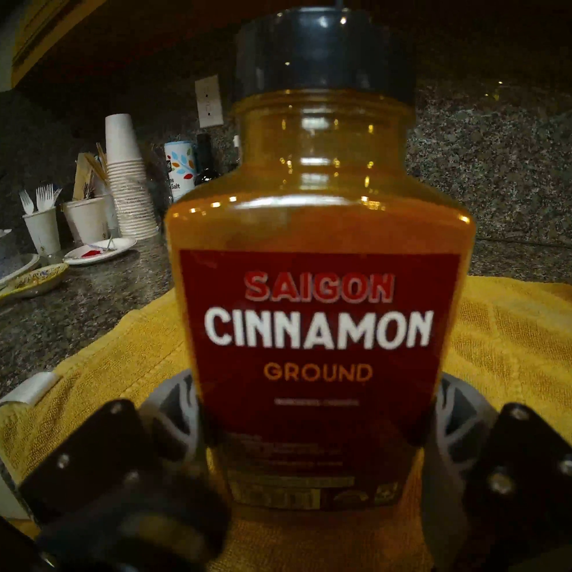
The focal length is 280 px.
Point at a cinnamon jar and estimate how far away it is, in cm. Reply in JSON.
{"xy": [317, 248], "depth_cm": 6.1}
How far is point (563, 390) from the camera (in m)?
0.166
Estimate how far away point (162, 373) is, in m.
0.210
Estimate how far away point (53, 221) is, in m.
0.573
